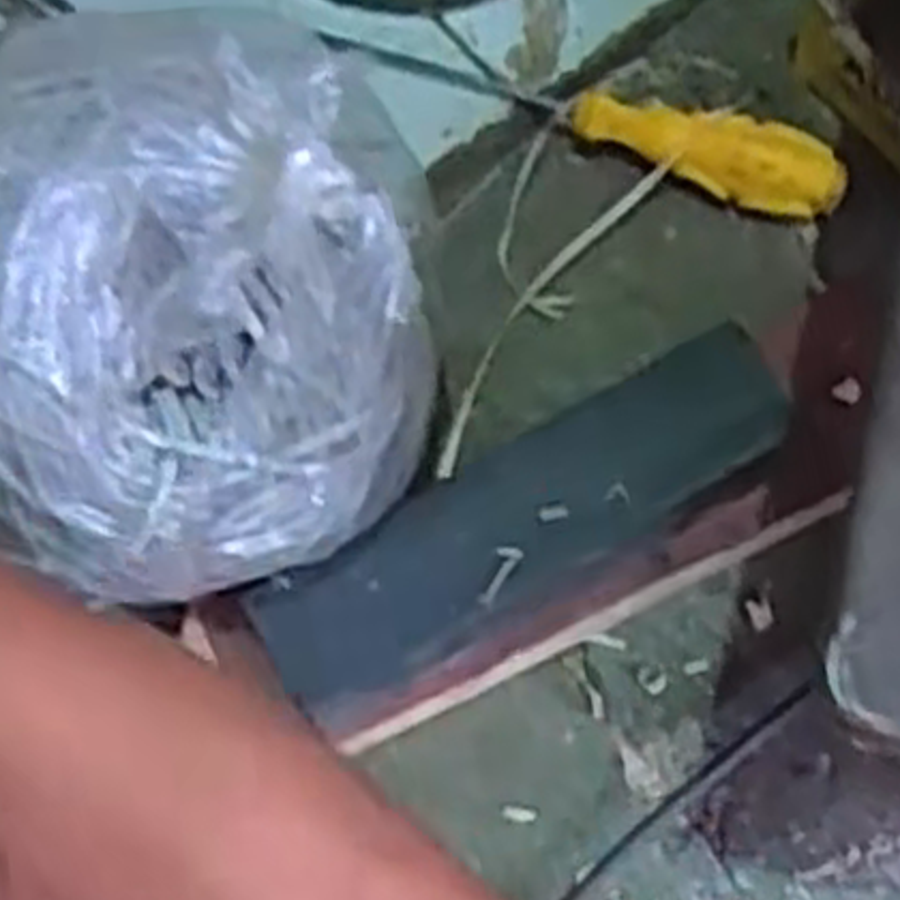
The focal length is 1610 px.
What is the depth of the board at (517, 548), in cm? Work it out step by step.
Edges: (277, 672), (778, 380)
Actual span: about 19.9 cm
Span in pixels = sqrt((778 - 277)^2 + (672 - 380)^2) = 580 px
Distance from the camera = focal length * actual span / span in pixels = 1610 * 19.9 / 580 = 55.2 cm
